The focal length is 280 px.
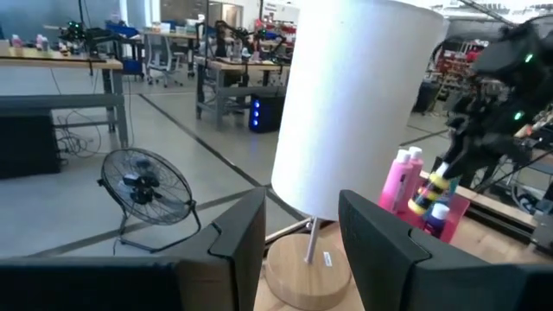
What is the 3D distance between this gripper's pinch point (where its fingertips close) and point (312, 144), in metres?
0.215

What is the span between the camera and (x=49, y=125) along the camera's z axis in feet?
7.454

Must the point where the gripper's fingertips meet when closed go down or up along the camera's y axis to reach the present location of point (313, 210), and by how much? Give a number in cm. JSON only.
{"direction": "down", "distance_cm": 4.5}

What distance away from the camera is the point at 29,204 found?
6.274ft

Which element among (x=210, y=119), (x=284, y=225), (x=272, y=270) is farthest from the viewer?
(x=210, y=119)

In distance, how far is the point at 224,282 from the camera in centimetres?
5.4

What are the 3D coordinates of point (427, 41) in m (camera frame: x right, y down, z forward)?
(0.147, -0.115, 0.274)

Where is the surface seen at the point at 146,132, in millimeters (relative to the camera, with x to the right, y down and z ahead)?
(-1604, -309, 3395)

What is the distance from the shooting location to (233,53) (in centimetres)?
379.4

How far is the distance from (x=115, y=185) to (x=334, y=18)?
5.577 ft

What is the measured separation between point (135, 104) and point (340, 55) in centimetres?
474.6

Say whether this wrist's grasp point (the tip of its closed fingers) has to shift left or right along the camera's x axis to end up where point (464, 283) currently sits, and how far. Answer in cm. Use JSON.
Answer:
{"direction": "right", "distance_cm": 1.9}

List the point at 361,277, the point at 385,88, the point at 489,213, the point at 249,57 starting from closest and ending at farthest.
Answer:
the point at 361,277 → the point at 385,88 → the point at 489,213 → the point at 249,57

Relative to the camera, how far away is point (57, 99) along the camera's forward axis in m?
2.364

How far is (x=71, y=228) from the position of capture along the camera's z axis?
1.738 m

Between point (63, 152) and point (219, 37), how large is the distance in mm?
2218

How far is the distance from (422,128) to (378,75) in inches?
188.26

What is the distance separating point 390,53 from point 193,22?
5425 mm

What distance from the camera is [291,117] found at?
33.8 cm

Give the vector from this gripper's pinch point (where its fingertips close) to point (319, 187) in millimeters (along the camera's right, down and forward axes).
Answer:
(38, 15, 220)

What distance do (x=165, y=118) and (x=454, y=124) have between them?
4.006 m

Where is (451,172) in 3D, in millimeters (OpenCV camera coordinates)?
(287, 24, 459)

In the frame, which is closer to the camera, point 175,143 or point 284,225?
point 284,225

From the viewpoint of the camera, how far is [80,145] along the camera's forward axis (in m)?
2.871

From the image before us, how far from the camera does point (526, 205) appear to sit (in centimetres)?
168.3

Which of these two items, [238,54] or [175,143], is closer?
[175,143]

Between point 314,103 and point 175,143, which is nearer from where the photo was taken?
point 314,103
